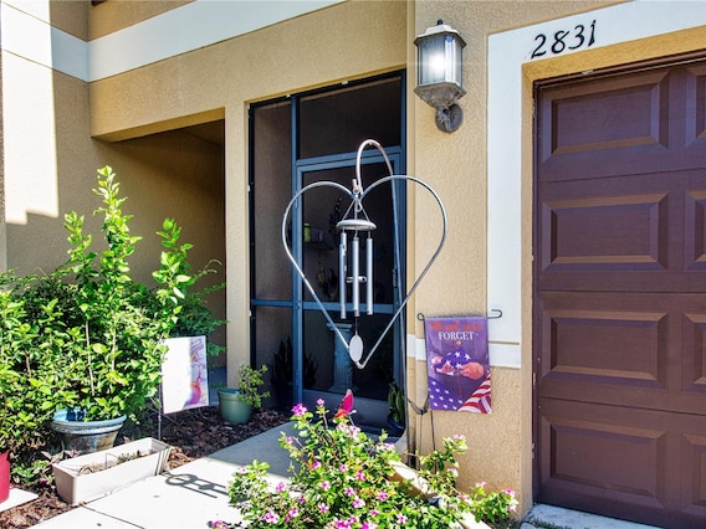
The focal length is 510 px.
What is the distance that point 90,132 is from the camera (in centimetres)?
579

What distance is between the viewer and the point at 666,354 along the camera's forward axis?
108 inches

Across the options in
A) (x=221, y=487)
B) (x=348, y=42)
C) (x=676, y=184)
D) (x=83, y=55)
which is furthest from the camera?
(x=83, y=55)

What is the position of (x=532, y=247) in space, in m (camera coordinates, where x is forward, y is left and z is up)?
(3.01, -1.06, 0.10)

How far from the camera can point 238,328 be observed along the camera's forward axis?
188 inches

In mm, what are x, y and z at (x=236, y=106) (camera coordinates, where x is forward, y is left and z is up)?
(4789, 1095, 1493)

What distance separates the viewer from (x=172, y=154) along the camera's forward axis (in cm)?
655

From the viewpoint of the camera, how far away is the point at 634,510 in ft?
9.18

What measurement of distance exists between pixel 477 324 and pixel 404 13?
8.34 feet

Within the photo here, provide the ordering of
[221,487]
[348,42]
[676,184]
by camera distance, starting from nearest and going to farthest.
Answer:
[676,184] → [221,487] → [348,42]

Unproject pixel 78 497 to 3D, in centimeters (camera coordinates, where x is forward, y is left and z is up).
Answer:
(305, 165, -140)

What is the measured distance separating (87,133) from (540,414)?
18.0 feet

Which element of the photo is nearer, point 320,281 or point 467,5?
point 467,5

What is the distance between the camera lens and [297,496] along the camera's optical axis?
8.57ft

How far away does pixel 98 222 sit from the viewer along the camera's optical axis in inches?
228

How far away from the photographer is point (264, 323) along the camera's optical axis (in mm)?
4859

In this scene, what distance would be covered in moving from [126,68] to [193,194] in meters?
1.74

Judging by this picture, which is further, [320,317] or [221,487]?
[320,317]

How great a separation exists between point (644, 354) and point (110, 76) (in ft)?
18.9

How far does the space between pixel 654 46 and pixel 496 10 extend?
2.80ft

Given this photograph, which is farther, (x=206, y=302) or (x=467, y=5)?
(x=206, y=302)

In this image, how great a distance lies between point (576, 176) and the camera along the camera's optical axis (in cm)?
294

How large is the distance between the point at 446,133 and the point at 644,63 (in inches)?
43.6
